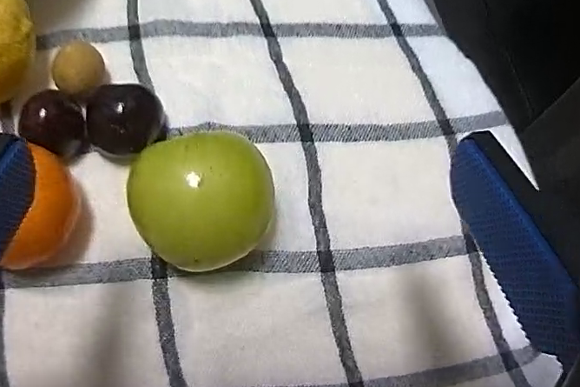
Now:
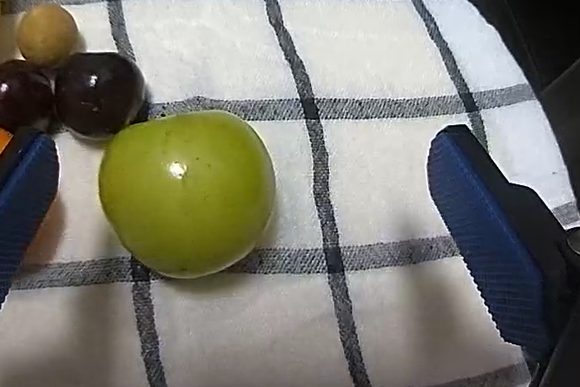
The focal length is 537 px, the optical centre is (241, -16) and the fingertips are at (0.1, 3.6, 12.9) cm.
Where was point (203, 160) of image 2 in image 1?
[214, 170]
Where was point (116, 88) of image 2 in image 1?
[139, 114]
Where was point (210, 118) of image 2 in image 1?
[220, 137]
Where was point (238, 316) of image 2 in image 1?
[243, 308]
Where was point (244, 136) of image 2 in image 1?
[249, 153]
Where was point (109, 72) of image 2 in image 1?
[133, 100]
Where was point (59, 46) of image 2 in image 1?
[89, 78]
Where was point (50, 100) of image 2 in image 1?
[82, 124]
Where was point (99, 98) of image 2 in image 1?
[125, 122]
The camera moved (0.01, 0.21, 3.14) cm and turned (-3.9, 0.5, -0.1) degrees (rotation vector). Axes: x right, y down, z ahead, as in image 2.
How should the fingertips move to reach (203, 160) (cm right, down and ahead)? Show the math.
Match in image 1: (214, 170)
Lens distortion: too large to triangulate
Estimated depth ~ 12.7 cm
Right of the camera = (x - centre x) * depth / focal length = (203 - 241) * 12.7 / 537 = -0.9 cm
Down from the camera = (y - centre y) * depth / focal length = (160 - (-16)) * 12.7 / 537 = 4.2 cm
From the fingertips = (right, down, depth) - fingertips = (-0.9, 4.2, 12.7) - (0.1, 3.6, 12.9) = (-1.0, 0.6, -0.2) cm
Between the fingers? yes
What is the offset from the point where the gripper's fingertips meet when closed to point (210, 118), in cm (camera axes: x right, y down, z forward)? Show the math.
Match in image 1: (220, 137)
Lens distortion: too large to triangulate
Estimated depth ~ 13.7 cm
Right of the camera = (x - centre x) * depth / focal length = (210 - 241) * 13.7 / 537 = -0.8 cm
Down from the camera = (y - centre y) * depth / focal length = (118 - (-16)) * 13.7 / 537 = 3.4 cm
From the fingertips = (right, down, depth) - fingertips = (-0.8, 3.4, 13.7) - (0.1, 3.6, 12.9) = (-0.9, -0.2, 0.8) cm
Between the fingers? maybe
